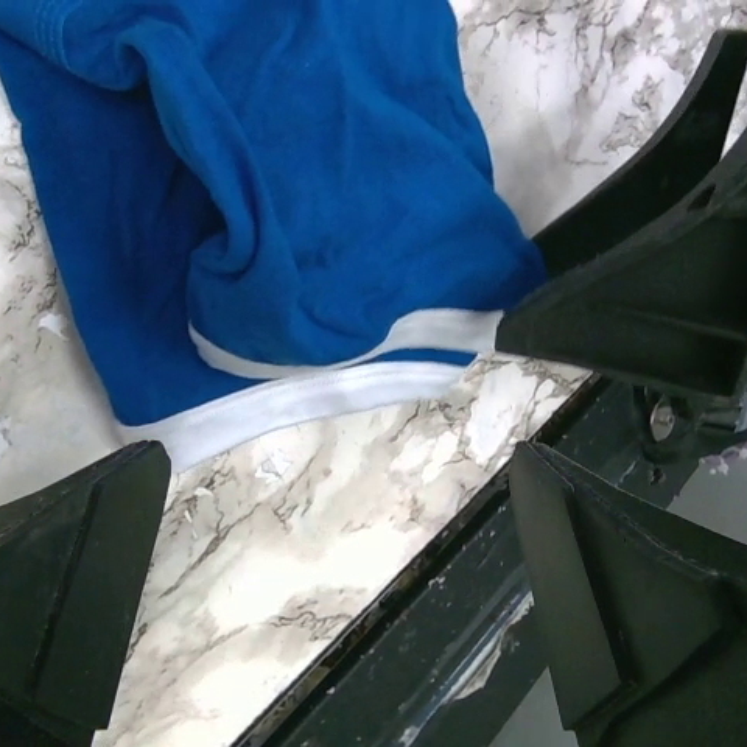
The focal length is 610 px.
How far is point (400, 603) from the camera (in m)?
0.295
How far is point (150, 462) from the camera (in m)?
0.136
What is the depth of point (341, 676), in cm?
27.8
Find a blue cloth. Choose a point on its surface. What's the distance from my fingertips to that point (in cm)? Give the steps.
Where the fingertips would meet: at (336, 458), depth: about 14.9 cm
Blue cloth: at (260, 171), depth: about 15.6 cm
Forward = object depth - fingertip depth = 15.6 - 14.9 = 0.7 cm
Right of the fingertips: about -2.0 cm
Down from the fingertips: about -7.2 cm
Total distance = sqrt(forward^2 + right^2 + down^2) = sqrt(0.7^2 + (-2.0)^2 + (-7.2)^2) = 7.5 cm
